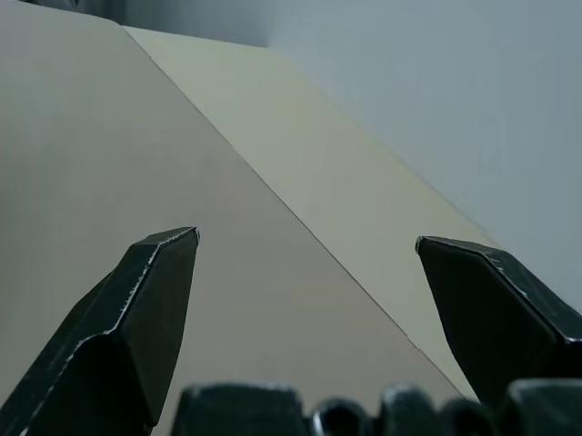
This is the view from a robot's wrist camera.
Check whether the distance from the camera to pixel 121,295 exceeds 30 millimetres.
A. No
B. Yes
B. Yes
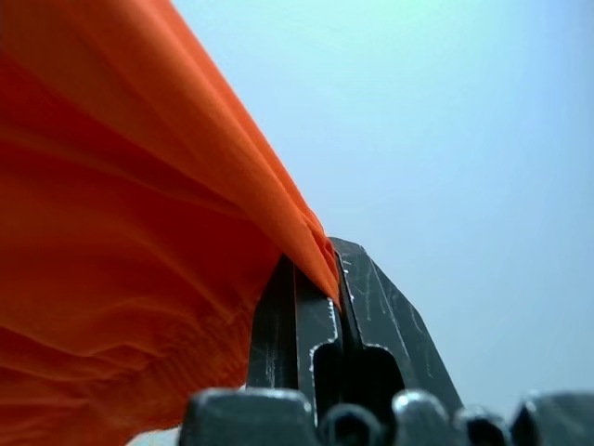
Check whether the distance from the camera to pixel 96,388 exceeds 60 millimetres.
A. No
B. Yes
B. Yes
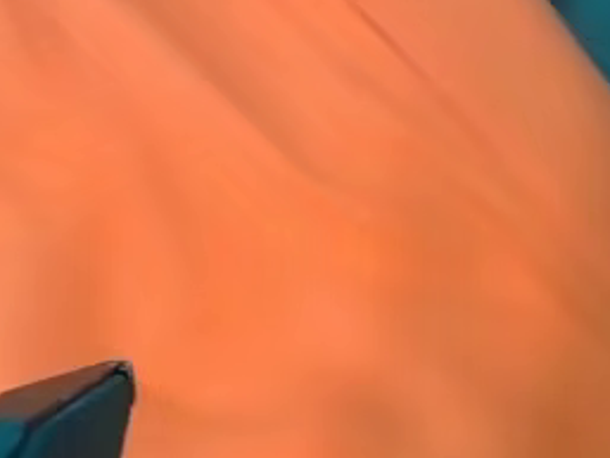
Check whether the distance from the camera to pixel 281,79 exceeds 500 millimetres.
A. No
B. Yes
A. No
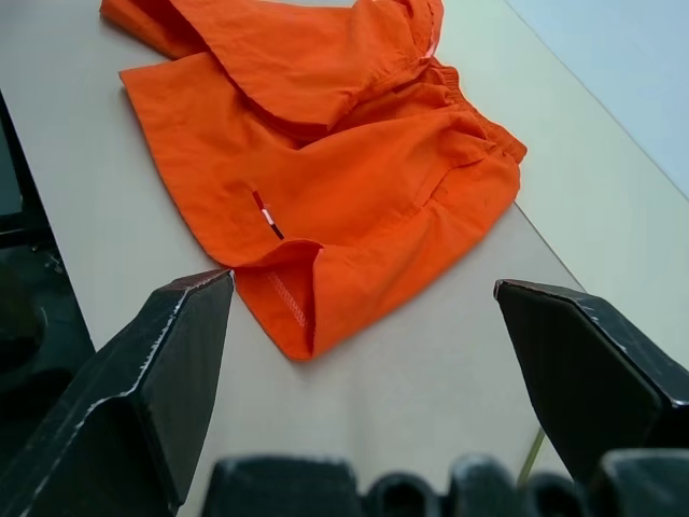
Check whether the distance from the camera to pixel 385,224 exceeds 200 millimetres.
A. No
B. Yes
B. Yes
